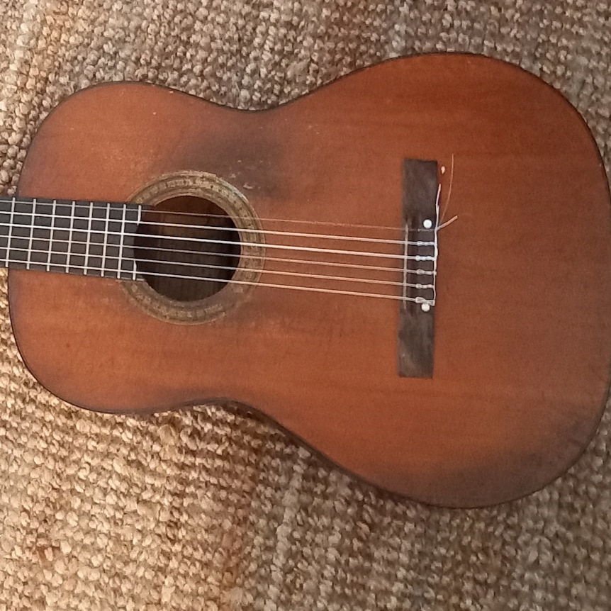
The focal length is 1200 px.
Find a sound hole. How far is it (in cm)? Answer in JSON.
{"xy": [186, 248], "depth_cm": 101.3}
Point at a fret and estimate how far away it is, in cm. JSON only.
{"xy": [121, 242], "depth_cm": 96.6}
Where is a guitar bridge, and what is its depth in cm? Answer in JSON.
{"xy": [418, 268], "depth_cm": 94.2}
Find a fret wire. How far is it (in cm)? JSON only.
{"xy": [105, 239], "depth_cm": 96.7}
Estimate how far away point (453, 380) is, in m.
0.933
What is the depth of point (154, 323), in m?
0.962
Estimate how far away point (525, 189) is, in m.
0.939
